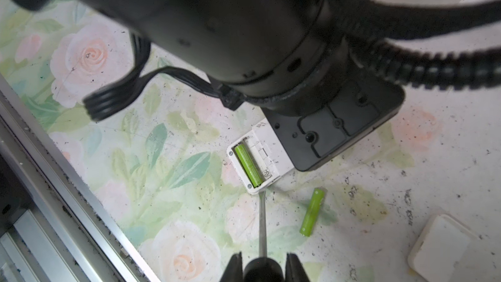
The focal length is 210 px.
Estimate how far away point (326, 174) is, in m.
0.22
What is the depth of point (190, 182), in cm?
22.7
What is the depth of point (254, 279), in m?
0.08
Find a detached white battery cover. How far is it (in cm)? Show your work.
Pixel: (446, 238)
Edges: (426, 279), (457, 220)
Size in the image = √((457 - 426)² + (279 - 220)²) = 67 px
Physical size ≈ 5.7 cm
Depth = focal length × physical size / size in the image = 210 × 5.7 / 67 = 17.9 cm
